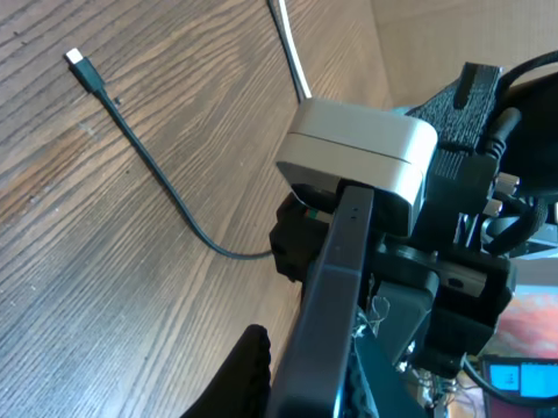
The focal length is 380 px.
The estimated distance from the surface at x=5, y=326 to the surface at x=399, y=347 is 0.21 meters.
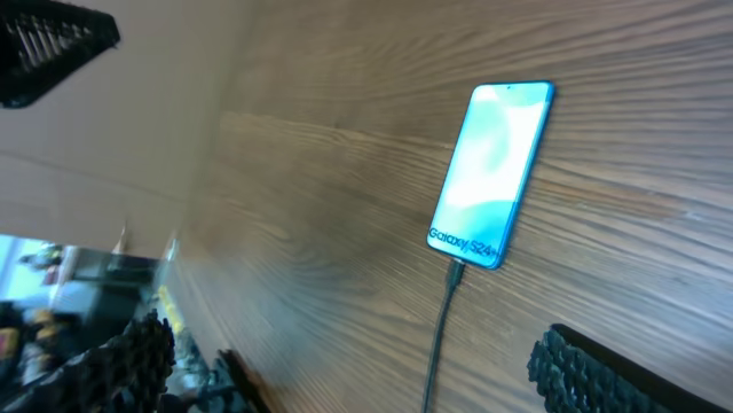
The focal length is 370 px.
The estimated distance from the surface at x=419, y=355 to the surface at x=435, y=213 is 0.13 meters.
